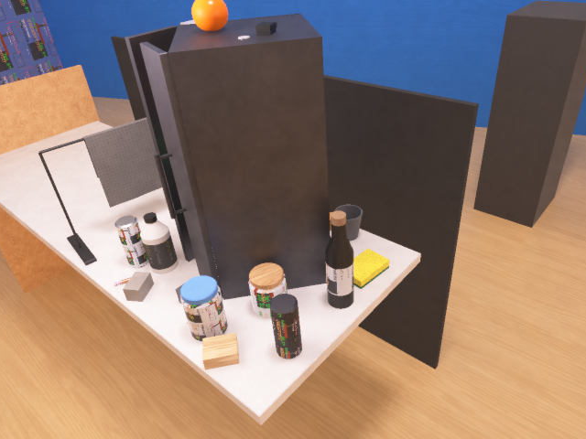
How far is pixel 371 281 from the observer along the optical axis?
3.476 feet

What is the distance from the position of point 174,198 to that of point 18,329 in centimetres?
133.7

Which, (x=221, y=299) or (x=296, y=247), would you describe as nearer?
(x=221, y=299)

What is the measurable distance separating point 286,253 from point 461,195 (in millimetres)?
522

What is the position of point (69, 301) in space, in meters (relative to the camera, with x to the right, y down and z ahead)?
(-1.009, 0.369, 2.062)

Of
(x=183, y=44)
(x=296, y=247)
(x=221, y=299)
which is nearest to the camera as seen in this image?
(x=183, y=44)

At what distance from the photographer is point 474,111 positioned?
1.062 m

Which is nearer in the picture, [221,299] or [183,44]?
[183,44]

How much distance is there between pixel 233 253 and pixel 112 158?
1.559 ft

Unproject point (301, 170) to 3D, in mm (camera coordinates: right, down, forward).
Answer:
(17, -97, 894)

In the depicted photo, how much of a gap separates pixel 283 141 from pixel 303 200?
5.54 inches

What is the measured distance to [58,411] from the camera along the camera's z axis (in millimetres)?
1593

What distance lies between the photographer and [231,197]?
2.968 feet

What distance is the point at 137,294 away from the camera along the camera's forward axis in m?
1.055

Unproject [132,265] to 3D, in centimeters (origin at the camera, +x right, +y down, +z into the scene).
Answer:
(-41.2, 11.9, 116.9)

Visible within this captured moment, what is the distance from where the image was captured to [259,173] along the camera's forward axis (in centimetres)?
88.5

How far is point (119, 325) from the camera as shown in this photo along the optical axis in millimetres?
1912

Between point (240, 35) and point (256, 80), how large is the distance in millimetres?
103

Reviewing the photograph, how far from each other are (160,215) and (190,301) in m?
0.563

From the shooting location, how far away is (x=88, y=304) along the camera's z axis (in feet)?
6.681

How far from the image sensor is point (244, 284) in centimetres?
103.5

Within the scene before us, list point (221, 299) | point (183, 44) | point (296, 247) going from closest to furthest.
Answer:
point (183, 44) → point (221, 299) → point (296, 247)
